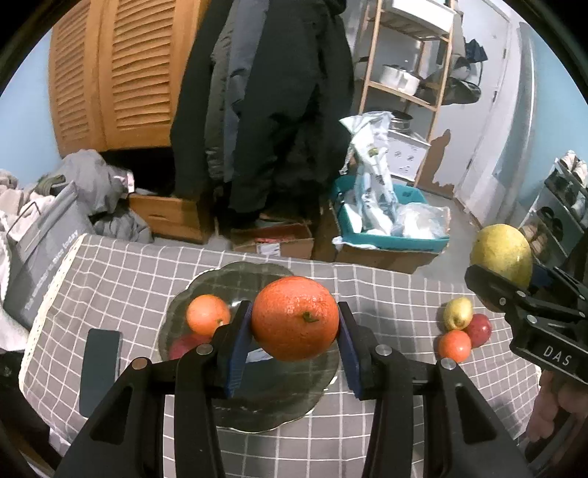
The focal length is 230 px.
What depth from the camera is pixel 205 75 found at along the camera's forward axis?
0.389 m

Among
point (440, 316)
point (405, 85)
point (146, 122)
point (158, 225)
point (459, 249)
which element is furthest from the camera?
point (459, 249)

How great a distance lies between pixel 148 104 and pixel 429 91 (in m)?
1.001

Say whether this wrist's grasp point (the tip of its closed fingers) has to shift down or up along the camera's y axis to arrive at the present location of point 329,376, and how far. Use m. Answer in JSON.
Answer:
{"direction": "down", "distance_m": 0.121}

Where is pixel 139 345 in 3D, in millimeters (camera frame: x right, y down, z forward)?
(-242, 154, 270)

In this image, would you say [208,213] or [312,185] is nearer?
[312,185]

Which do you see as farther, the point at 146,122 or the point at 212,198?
the point at 212,198

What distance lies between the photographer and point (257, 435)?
0.214 m

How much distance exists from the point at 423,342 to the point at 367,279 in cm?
16.3

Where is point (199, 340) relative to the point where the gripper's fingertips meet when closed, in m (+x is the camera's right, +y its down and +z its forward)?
(-0.119, 0.083, 0.122)

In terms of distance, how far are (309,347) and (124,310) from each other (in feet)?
1.211

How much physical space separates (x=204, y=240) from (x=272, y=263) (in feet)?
1.883

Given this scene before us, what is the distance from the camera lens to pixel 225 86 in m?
0.397

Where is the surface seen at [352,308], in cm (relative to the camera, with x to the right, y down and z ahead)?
(9.7, 9.7, 34.6)

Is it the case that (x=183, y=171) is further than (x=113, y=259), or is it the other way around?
(x=183, y=171)

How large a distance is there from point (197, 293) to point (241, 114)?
39.1 centimetres

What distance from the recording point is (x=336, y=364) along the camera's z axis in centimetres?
26.3

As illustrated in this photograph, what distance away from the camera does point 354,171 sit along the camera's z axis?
715mm

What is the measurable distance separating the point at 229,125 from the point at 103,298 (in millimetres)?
456

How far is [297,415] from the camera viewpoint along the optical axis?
19.7cm

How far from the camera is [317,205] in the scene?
79.4 centimetres

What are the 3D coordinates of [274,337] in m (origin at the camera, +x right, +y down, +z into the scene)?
(-0.008, 0.039, 0.094)

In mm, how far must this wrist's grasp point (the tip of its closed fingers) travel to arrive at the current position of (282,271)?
231

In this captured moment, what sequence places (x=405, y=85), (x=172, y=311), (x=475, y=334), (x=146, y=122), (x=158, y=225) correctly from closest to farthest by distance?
(x=172, y=311) < (x=475, y=334) < (x=146, y=122) < (x=405, y=85) < (x=158, y=225)

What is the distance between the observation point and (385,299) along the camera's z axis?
1.244 feet

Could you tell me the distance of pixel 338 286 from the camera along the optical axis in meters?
0.375

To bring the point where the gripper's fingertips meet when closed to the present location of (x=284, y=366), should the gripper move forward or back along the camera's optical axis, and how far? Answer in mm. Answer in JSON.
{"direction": "forward", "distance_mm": 156}
